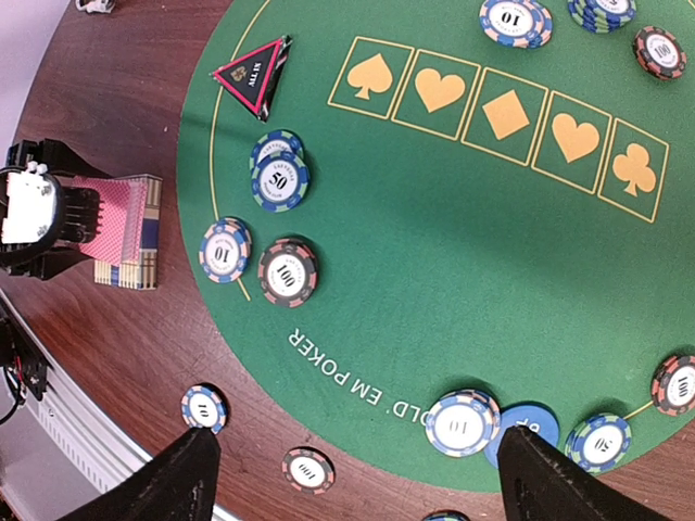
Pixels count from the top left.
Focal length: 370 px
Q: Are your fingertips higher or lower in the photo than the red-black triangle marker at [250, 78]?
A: lower
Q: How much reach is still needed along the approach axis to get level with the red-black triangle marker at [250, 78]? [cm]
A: 20.3
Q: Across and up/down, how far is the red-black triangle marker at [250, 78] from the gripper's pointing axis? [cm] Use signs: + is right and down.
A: [-7.5, -11.0]
